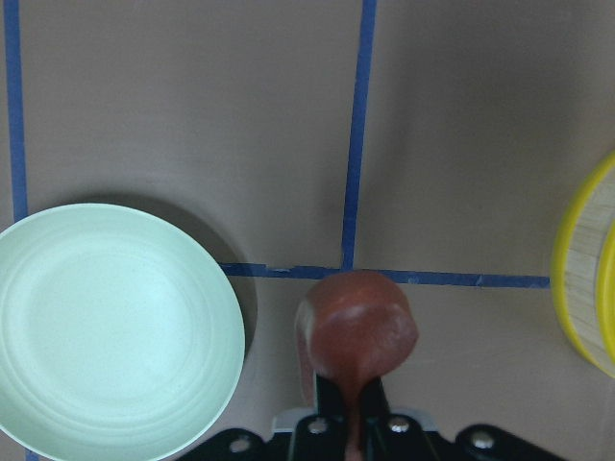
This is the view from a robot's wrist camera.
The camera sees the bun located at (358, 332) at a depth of 14 cm.
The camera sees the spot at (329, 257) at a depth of 34 cm.
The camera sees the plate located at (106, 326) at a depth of 34 cm.
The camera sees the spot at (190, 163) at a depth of 32 cm.
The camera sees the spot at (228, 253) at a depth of 34 cm.
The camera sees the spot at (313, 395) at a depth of 14 cm.
